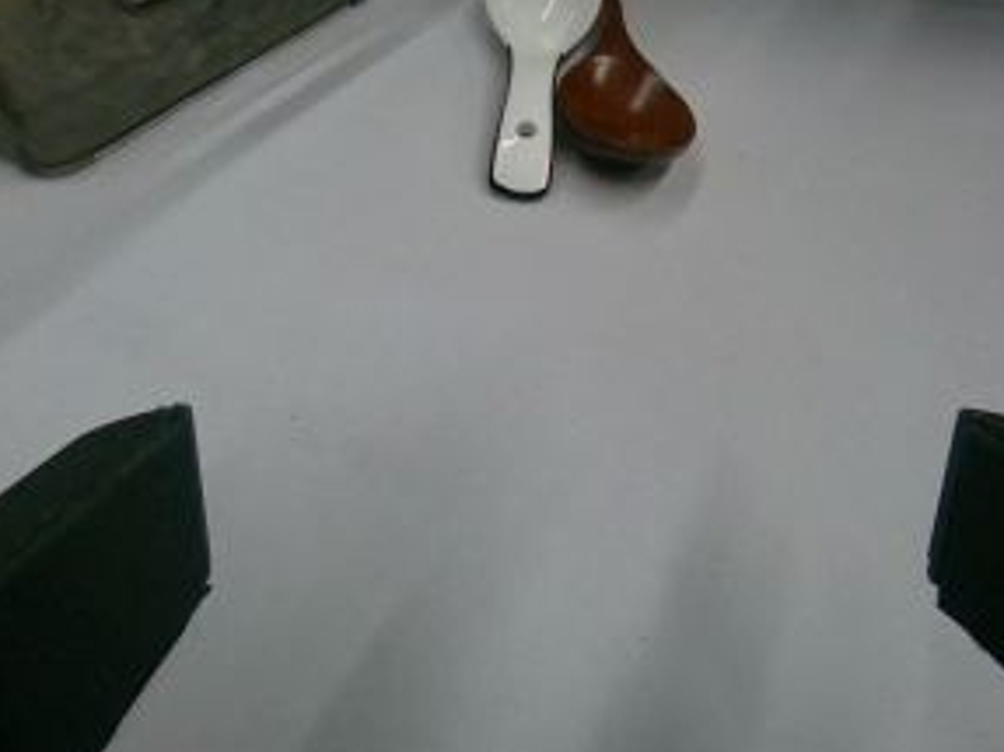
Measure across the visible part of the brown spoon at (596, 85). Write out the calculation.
True size: about 3.0 cm
Endpoints: (557, 106), (647, 58)
Size in the image = sqrt((647 - 557)^2 + (106 - 58)^2) = 102 px
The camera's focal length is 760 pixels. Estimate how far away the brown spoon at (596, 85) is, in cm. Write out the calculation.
Depth = focal length * true size / size in the image = 760 * 3.0 / 102 = 22.4 cm
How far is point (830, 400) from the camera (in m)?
0.176
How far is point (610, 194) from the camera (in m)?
0.219
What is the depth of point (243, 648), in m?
0.127
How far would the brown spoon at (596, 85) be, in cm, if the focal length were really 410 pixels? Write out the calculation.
Depth = focal length * true size / size in the image = 410 * 3.0 / 102 = 12.1 cm
